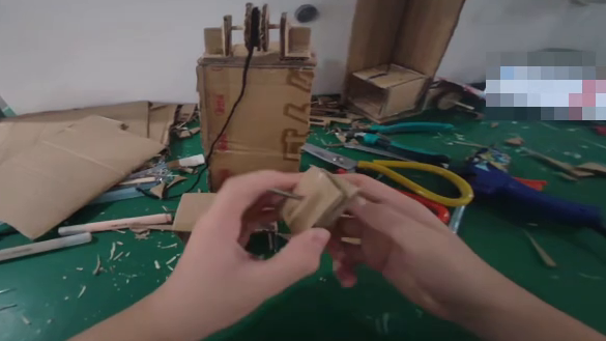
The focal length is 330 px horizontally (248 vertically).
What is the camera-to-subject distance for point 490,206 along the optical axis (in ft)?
1.327

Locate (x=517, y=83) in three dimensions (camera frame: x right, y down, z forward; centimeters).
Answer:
(32.8, -18.6, 60.0)

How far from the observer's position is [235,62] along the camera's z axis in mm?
258

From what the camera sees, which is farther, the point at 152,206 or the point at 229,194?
the point at 152,206

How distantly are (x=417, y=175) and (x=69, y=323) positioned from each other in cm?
41.1

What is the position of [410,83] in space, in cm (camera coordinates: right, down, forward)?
(14.9, -16.6, 50.3)

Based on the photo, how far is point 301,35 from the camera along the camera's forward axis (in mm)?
256

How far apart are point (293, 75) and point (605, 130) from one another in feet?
1.652

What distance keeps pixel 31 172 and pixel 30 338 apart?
0.249 meters

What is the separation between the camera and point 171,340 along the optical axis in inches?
7.47

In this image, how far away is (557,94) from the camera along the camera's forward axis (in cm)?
57.1

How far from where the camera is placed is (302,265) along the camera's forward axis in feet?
0.658

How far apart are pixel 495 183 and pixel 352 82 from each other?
27.4 cm

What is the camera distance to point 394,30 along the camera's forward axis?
0.468 metres

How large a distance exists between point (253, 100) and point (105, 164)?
250 millimetres

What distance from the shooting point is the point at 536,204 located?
0.407 meters

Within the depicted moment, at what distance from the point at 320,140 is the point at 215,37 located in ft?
0.978

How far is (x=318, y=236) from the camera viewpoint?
0.208 meters

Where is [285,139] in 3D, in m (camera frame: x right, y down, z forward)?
(-0.017, -0.040, 0.322)
